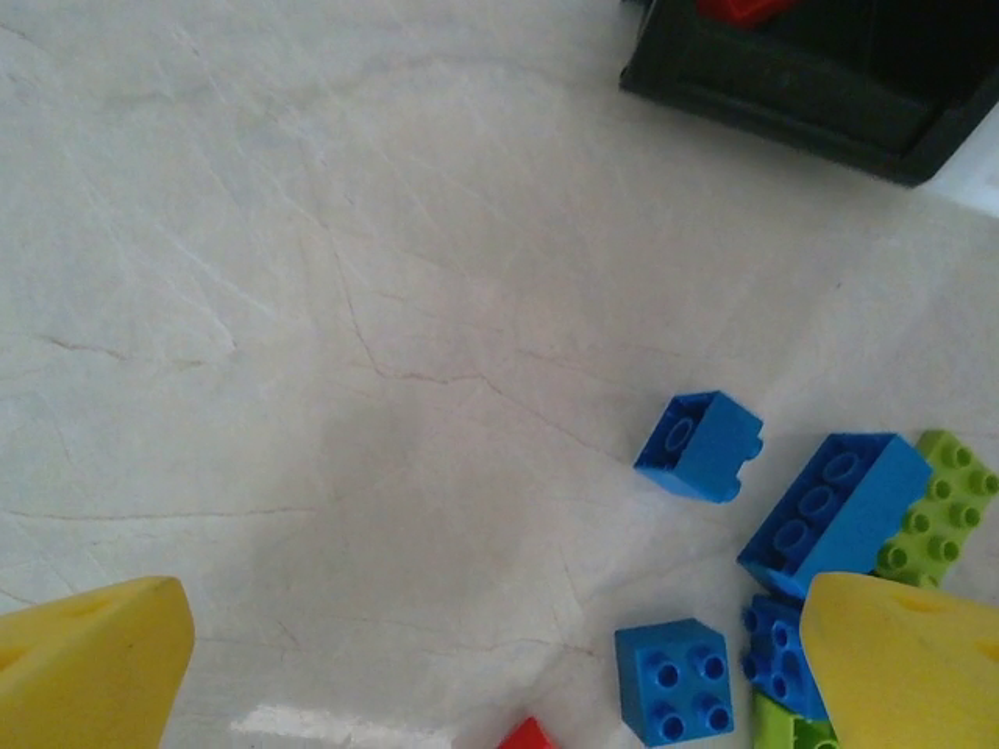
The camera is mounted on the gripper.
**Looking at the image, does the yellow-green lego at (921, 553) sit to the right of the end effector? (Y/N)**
Y.

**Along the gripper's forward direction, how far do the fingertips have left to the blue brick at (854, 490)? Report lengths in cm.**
Around 9.7cm forward.

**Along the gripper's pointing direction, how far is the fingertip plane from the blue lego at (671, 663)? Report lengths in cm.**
Around 6.5cm to go.

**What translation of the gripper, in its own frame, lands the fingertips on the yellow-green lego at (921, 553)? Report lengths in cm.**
The gripper should go 16.2cm right, 8.7cm down and 10.7cm forward.

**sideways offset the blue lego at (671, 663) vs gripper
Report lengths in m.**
Just about 0.057m right.

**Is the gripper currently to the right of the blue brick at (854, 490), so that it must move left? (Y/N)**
N.

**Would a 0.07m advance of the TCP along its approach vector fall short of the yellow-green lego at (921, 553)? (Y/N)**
Y.

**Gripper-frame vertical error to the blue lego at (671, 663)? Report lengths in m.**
In gripper coordinates, the vertical correction needed to align with the blue lego at (671, 663) is 0.094m down.

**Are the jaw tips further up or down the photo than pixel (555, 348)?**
In the photo, the jaw tips appear further down.

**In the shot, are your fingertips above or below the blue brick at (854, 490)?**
The fingertips appear below the blue brick at (854, 490) in the shot.

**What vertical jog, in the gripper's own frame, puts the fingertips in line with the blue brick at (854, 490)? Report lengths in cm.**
The TCP, moving up or down in the gripper frame to center on the blue brick at (854, 490), needs to go 5.1cm down.

